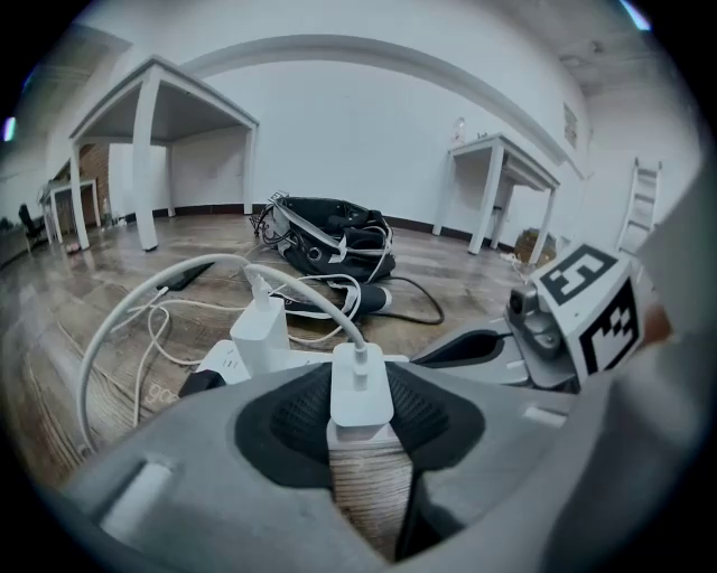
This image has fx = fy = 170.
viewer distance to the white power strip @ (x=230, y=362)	14 cm
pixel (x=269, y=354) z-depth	11 cm
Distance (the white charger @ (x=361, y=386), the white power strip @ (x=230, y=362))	14 cm
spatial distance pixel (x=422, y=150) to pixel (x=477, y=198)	69 cm
